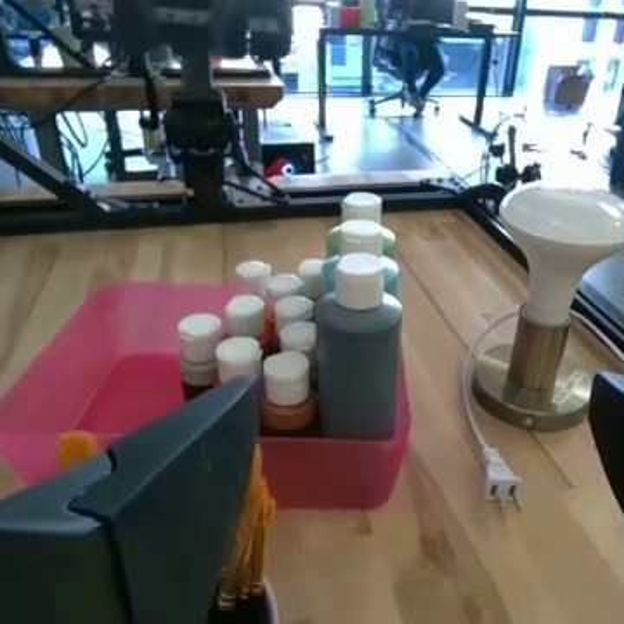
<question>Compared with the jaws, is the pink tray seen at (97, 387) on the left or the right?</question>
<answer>It's left for the pink tray seen at (97, 387).</answer>
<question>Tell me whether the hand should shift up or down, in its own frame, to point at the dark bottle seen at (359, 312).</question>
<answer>In the end effector's frame, the vertical direction toward the dark bottle seen at (359, 312) is down.</answer>
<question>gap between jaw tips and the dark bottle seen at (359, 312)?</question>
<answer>20.1 centimetres away.</answer>
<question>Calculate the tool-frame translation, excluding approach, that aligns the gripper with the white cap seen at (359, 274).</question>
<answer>The in-plane displacement from the gripper axis to the white cap seen at (359, 274) amounts to 2.4 centimetres left and 3.2 centimetres down.</answer>
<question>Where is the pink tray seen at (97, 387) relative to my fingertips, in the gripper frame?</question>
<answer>The fingertips will meet the pink tray seen at (97, 387) after a gripper-frame move of 24.4 centimetres left, 16.4 centimetres down and 30.7 centimetres forward.</answer>
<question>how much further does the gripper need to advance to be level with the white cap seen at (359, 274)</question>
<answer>Something like 18.9 centimetres.</answer>
